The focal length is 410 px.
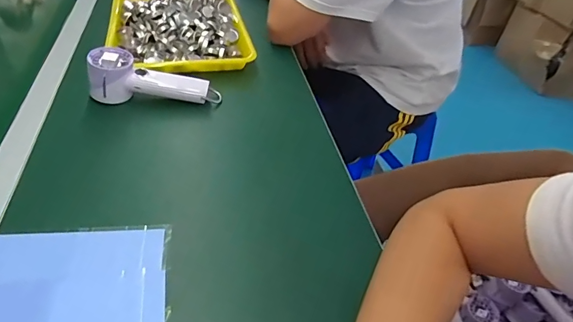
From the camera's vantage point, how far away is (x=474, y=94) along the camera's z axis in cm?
207.9

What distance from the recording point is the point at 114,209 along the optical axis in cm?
61.3

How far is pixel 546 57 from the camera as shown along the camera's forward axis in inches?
78.03

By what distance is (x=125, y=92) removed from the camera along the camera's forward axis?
572 millimetres

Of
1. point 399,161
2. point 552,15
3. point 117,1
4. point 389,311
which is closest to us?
point 389,311

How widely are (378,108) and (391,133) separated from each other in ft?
0.209

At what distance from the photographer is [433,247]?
36.9cm

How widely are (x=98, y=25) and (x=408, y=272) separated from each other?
1083 mm

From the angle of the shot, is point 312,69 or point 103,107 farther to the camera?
point 312,69

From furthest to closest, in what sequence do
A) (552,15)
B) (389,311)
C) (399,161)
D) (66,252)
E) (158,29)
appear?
1. (552,15)
2. (399,161)
3. (158,29)
4. (66,252)
5. (389,311)

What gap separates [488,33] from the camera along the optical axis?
8.162 feet

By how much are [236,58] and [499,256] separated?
471 millimetres

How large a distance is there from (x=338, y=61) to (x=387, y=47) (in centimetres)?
11.1

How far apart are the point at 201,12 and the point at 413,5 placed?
0.422 metres

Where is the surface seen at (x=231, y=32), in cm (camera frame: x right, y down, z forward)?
(-10.3, -23.8, 73.1)

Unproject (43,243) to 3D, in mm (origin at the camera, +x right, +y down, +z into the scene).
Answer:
(-242, 82, 386)

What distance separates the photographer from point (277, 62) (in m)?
0.720

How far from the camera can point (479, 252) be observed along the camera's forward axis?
1.215ft

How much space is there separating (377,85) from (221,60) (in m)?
0.405

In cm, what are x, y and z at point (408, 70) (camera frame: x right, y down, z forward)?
(26.2, -20.1, 91.8)

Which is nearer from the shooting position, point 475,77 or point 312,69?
point 312,69

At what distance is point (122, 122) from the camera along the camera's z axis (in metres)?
0.610

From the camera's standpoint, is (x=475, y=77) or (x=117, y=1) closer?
(x=117, y=1)
